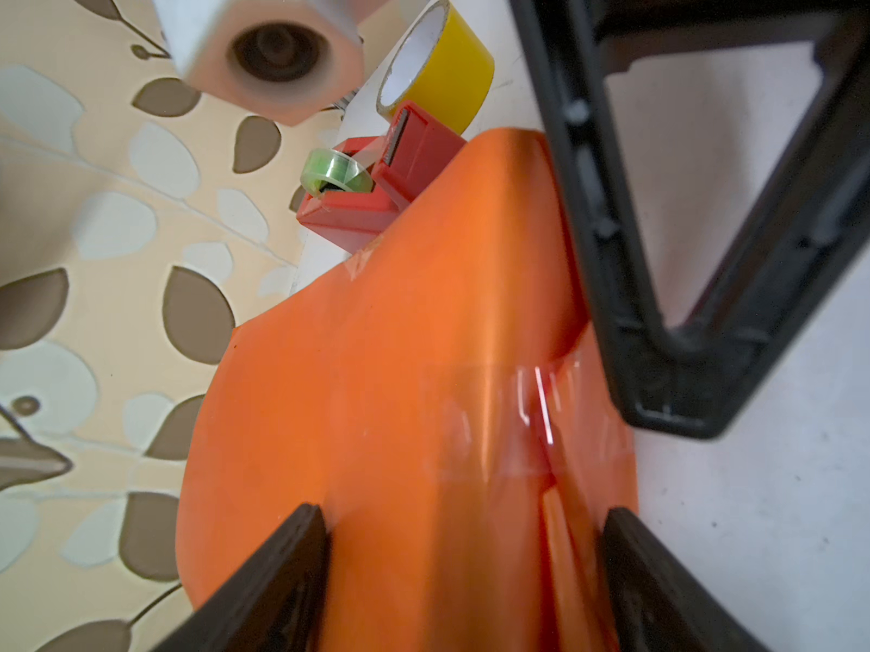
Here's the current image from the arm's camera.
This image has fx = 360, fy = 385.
the orange paper at pixel x=399, y=365 depth value: 9.4 centimetres
L/R offset from the gripper to the orange paper at pixel x=399, y=365: 1.7 centimetres left
Up/down to aim the jaws at the orange paper at pixel x=399, y=365 (camera frame): up
